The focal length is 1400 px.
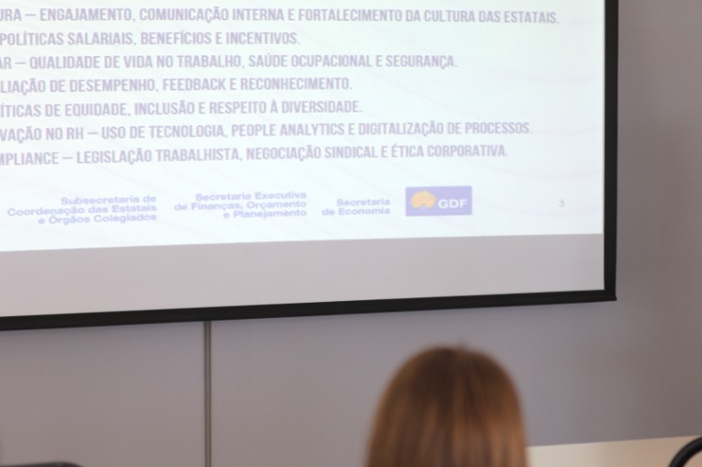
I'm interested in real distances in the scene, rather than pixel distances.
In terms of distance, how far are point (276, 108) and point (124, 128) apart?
52cm

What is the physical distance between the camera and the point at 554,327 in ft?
17.3

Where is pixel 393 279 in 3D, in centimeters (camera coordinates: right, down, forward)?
(15, 16, 500)

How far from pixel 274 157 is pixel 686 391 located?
1888 mm

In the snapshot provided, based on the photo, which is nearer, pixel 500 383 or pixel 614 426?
pixel 500 383

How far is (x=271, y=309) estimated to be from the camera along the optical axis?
16.0 feet

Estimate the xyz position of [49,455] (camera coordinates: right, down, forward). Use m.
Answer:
(-1.02, 0.75, 4.81)

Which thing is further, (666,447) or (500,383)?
(666,447)

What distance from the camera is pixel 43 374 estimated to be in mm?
4815

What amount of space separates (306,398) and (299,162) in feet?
2.78

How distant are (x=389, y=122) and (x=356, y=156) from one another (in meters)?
0.17

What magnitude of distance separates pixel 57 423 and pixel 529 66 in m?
2.08

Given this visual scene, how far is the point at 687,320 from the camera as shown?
541 cm

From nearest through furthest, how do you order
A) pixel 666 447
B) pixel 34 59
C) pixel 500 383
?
pixel 500 383, pixel 666 447, pixel 34 59

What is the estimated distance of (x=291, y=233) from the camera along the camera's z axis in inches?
193

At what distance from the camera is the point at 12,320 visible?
4.70 metres

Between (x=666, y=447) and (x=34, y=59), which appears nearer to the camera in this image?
(x=666, y=447)

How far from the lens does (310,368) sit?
5040mm

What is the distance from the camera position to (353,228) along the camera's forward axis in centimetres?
495

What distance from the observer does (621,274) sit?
5332 mm

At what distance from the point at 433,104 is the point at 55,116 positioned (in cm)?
130

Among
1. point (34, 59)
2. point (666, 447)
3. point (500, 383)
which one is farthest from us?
point (34, 59)

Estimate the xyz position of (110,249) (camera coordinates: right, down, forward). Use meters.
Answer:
(-0.80, 0.05, 4.75)
